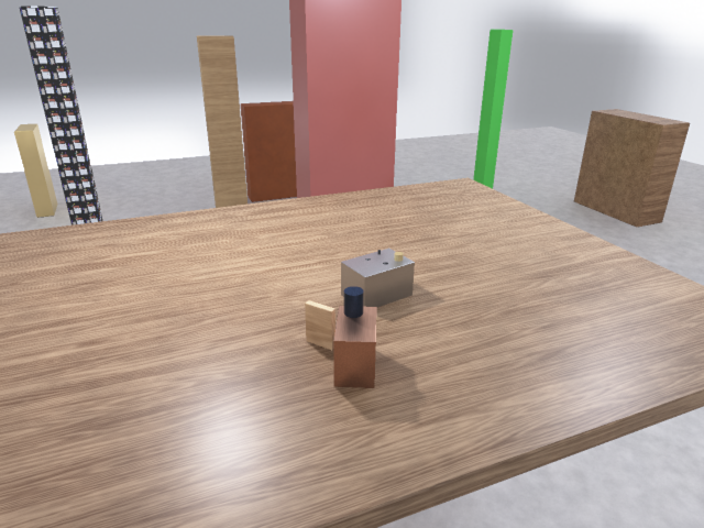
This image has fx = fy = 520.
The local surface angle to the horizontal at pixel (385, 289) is 90°.
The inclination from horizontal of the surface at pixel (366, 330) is 0°.
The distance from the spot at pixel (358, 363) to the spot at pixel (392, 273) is 22 cm.
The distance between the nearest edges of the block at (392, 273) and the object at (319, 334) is 10 cm.
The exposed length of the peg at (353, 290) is 3 cm.
